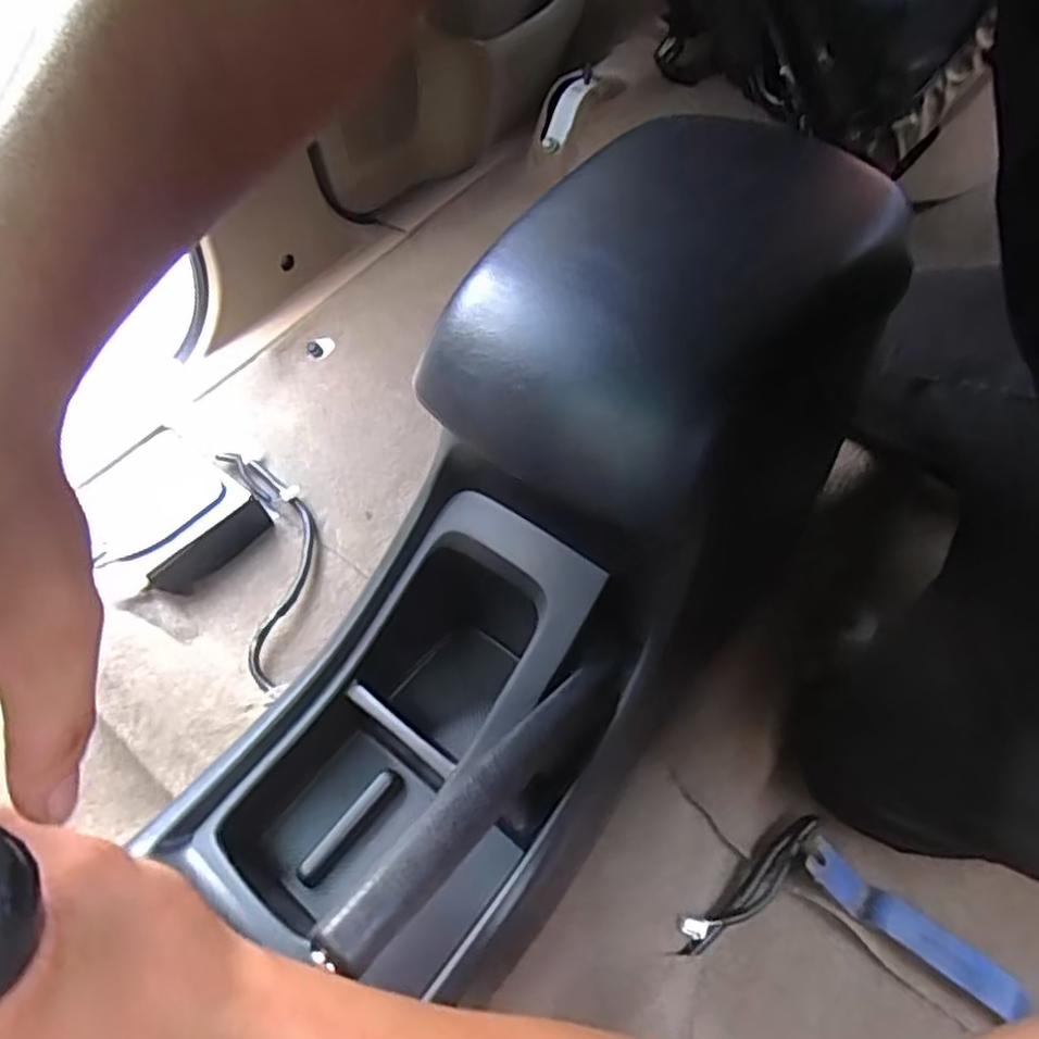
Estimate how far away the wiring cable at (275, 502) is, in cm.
80.6
